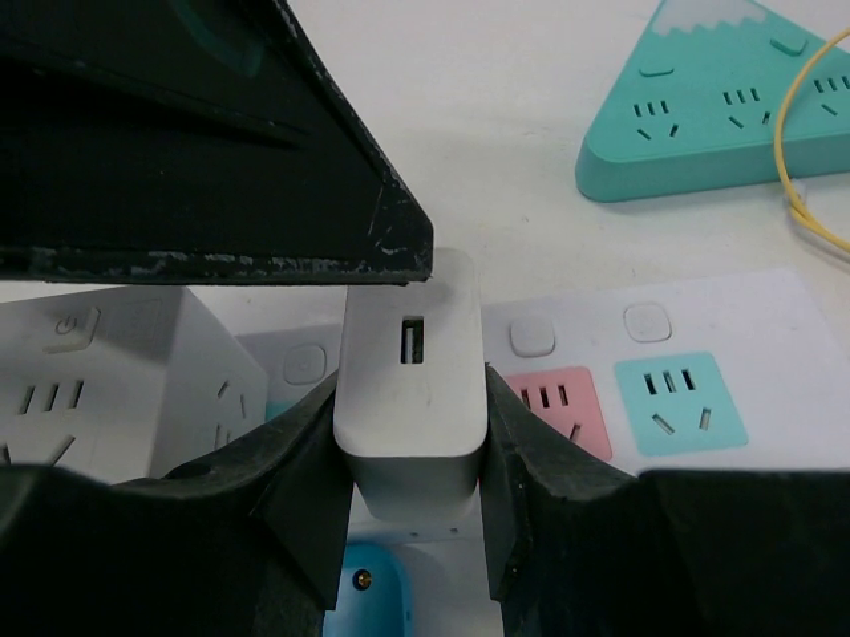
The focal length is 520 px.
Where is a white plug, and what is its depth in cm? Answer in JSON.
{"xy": [412, 392], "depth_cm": 10.9}
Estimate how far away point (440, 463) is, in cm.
10.5
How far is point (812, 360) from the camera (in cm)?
17.2
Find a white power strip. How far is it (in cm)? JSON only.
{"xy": [125, 381], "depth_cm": 12.4}
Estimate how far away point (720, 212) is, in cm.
24.9
